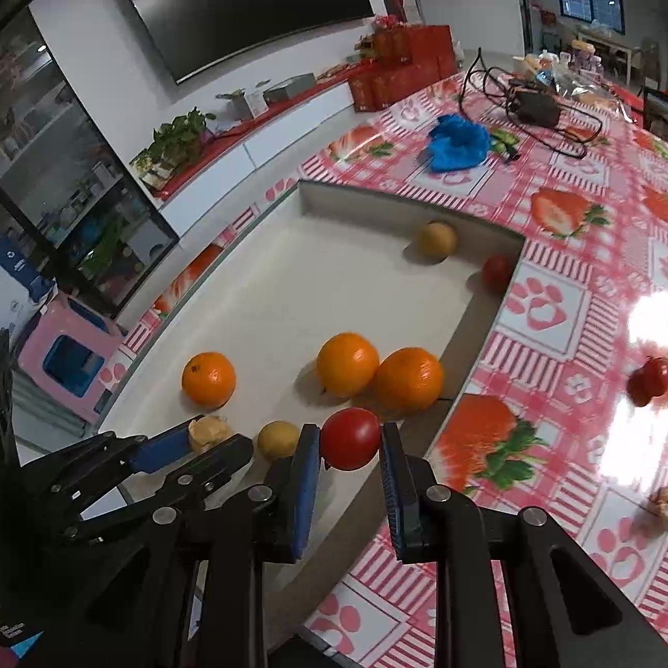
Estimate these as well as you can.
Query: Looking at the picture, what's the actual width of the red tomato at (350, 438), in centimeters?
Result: Probably around 2.2 cm.
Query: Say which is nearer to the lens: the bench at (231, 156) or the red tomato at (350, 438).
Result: The red tomato.
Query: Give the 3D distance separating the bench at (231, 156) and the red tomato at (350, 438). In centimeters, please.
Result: I get 165.0 cm.
